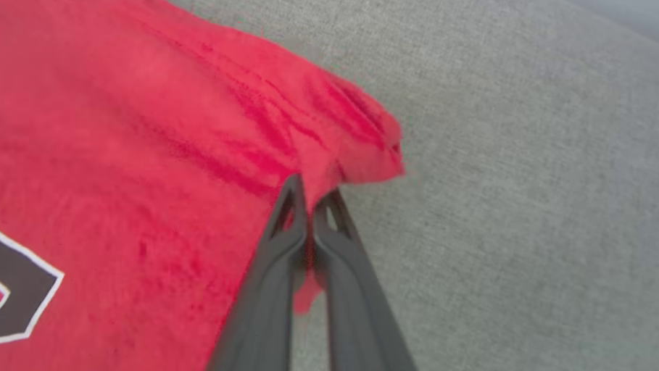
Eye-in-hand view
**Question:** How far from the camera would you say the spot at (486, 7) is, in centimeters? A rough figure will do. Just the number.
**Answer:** 19

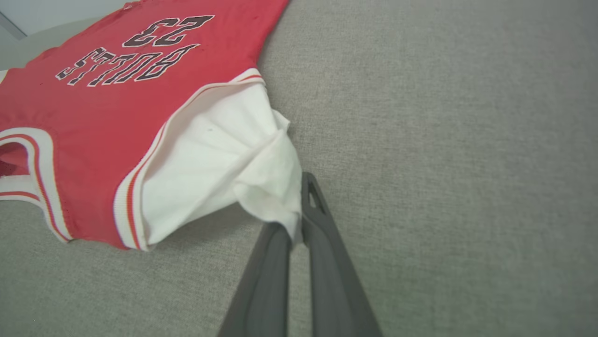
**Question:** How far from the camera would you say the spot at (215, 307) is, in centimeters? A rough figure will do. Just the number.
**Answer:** 12

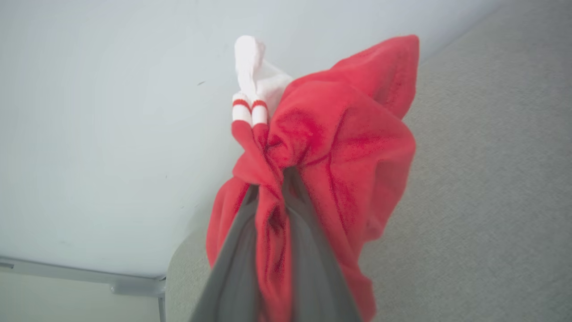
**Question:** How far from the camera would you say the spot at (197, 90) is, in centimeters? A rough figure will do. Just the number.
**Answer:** 41

